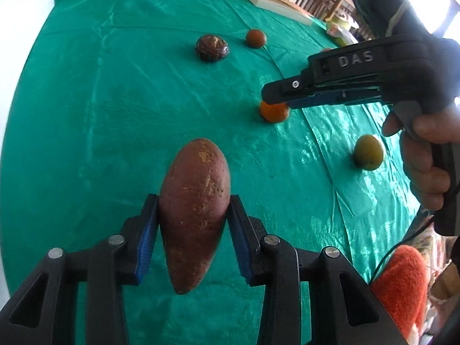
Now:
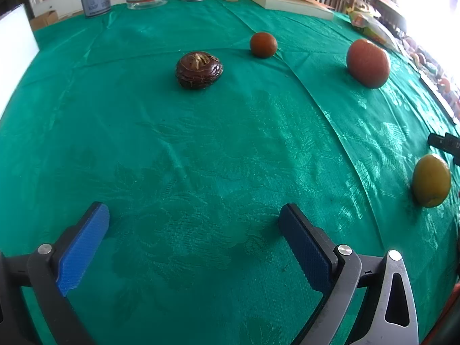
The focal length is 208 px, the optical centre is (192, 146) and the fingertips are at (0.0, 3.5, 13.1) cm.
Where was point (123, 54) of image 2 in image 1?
[145, 23]
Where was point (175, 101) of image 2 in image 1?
[195, 66]
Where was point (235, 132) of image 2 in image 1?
[237, 93]
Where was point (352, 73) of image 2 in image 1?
[316, 71]
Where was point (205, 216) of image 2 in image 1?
[225, 138]
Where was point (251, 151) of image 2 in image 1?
[249, 106]
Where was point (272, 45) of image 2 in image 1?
[263, 40]
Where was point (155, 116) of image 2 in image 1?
[183, 74]
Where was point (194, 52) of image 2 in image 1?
[211, 35]
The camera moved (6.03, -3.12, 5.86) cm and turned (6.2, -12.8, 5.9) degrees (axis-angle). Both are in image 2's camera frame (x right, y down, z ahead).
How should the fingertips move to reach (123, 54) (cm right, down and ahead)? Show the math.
Match in image 1: (145, 23)
Lens distortion: significant, but it mostly cancels in the depth
Corrected for the turn = (145, 23) rotated by (-6.2, 12.8, -5.9) degrees = (183, 57)
Disparity in x = 183 - 123 = 60 px
Pixels from centre = 183 - 192 = -9 px
Depth = (focal length · move right - pixels from centre · move ahead) / disparity = (208 · 6.03 - (-9) · 5.86) / 60 = (1254.24 - (-52.74)) / 60 = 1306.98 / 60 = 21.8 cm
Right of the camera ≈ -8.1 cm
Down from the camera ≈ -10.8 cm
Offset = (right, down, depth) - fingertips = (-8.1, -10.8, 21.8) - (0.0, 3.5, 13.1) = (-8.1, -14.3, 8.7) cm
Between the fingers? no
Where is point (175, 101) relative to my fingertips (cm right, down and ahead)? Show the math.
Match in image 1: (195, 66)
Lens distortion: small
Corrected for the turn = (195, 66) rotated by (-6.2, 12.8, -5.9) degrees = (234, 87)
Disparity in x = 234 - 175 = 59 px
Pixels from centre = 234 - 192 = 42 px
Depth = (focal length · move right - pixels from centre · move ahead) / disparity = (208 · 6.03 - 42 · 5.86) / 59 = (1254.24 - 246.12) / 59 = 1008.12 / 59 = 17.1 cm
Right of the camera = (x - centre x) · depth / focal length = (175 - 192) · 17.1 / 208 = -1.4 cm
Down from the camera = (y - centre y) · depth / focal length = (101 - 146) · 17.1 / 208 = -3.7 cm
Offset = (right, down, depth) - fingertips = (-1.4, -3.7, 17.1) - (0.0, 3.5, 13.1) = (-1.4, -7.2, 4.0) cm
Between the fingers? no
